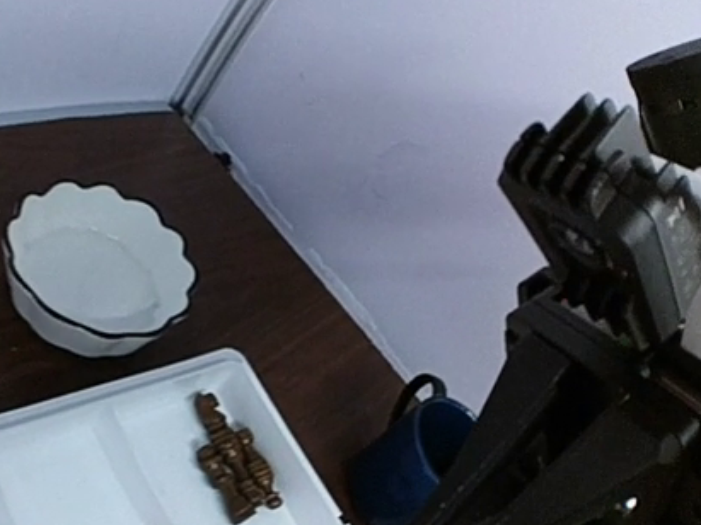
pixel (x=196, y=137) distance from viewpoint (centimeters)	61
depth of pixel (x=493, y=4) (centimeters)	49
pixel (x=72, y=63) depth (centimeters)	49
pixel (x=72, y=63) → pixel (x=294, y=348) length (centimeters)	34
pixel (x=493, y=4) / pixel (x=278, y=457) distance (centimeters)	43
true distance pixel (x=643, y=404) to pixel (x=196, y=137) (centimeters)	56
